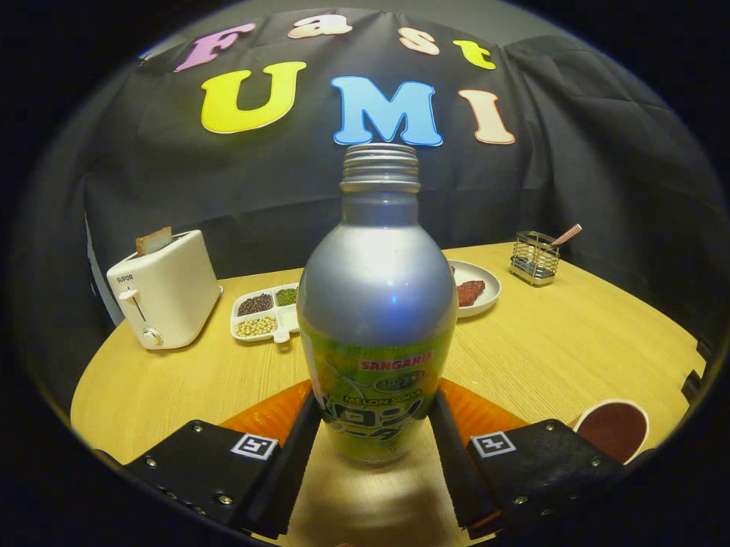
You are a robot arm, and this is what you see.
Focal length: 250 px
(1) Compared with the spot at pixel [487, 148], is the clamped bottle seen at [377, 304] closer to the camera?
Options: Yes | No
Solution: Yes
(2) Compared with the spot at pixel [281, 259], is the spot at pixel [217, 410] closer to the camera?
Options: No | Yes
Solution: Yes
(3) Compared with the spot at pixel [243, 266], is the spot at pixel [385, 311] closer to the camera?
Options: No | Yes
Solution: Yes
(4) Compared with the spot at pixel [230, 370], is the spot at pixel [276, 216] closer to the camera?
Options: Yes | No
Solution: No
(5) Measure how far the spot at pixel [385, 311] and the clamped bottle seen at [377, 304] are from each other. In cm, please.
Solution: 0.4 centimetres
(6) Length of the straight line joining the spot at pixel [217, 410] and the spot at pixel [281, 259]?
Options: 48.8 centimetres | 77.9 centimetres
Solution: 48.8 centimetres
